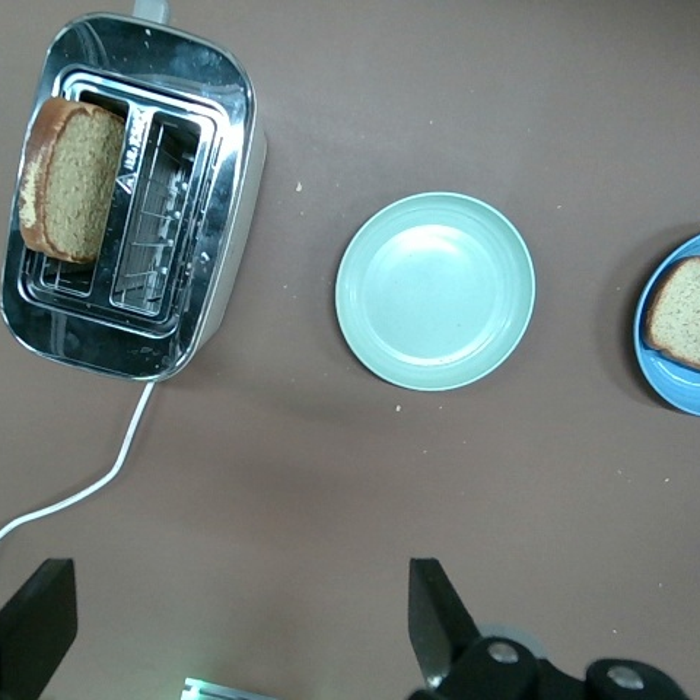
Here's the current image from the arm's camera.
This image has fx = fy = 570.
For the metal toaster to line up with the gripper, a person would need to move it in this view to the right.
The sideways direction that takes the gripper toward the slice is left.
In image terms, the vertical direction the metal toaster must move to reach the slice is up.
